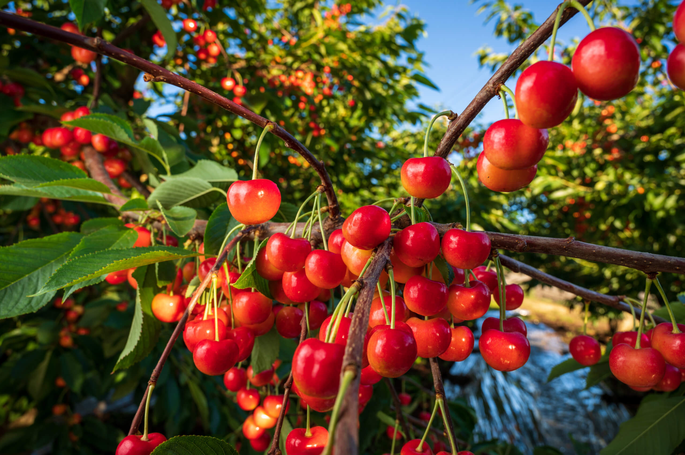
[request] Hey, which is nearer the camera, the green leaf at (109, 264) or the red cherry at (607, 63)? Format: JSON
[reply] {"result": "red cherry"}
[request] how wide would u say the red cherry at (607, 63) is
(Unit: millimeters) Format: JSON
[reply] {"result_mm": 23}
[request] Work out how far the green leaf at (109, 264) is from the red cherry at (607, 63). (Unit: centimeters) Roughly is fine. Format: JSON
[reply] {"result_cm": 22}
